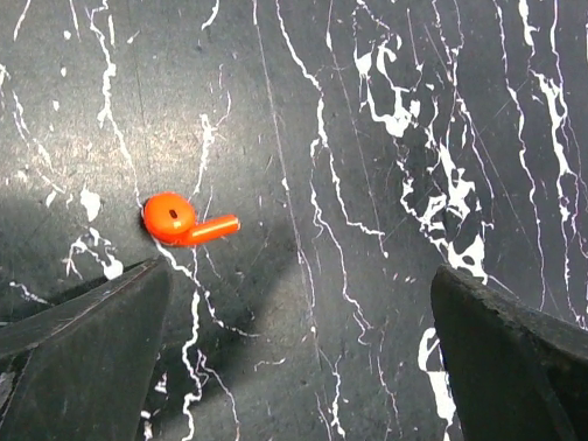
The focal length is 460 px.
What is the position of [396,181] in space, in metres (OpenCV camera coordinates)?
(0.046, -0.018, 0.206)

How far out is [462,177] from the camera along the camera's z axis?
0.750 feet

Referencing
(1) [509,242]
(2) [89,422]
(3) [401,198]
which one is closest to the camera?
(2) [89,422]

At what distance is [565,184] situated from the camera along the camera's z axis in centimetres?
27.7

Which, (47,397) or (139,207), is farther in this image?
(139,207)

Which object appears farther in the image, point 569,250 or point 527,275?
point 569,250

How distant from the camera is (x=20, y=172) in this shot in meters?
0.132

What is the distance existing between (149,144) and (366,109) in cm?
9.4

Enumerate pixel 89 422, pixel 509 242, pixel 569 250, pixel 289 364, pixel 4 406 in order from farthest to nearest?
pixel 569 250 → pixel 509 242 → pixel 289 364 → pixel 89 422 → pixel 4 406

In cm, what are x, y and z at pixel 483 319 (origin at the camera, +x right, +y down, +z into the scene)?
(4.3, 2.3, 10.4)

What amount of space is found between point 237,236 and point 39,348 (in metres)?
0.091

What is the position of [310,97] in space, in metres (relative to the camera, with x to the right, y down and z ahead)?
(0.007, -0.049, 0.182)

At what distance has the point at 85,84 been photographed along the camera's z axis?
5.55 inches

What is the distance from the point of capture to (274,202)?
17.4 cm

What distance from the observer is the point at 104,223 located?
5.67 inches

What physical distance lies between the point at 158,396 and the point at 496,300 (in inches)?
4.36

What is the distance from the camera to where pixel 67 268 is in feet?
0.455

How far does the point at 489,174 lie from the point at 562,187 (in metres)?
0.072

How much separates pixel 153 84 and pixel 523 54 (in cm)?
21.1

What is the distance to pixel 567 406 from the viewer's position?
0.071 metres

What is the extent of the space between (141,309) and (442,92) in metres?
0.172

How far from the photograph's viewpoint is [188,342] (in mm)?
158

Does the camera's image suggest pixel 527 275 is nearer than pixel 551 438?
No
